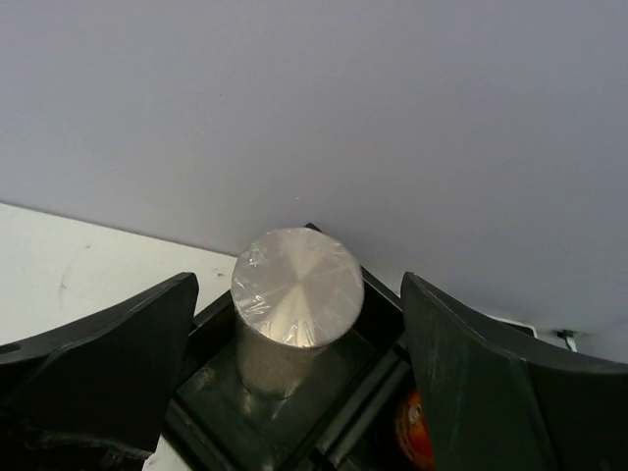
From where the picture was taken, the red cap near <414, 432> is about 0.250 metres away.
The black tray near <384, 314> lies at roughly 0.303 metres from the camera.
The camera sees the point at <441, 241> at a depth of 0.313 metres.
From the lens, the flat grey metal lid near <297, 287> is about 0.187 metres away.
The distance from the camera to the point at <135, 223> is 0.354 metres.
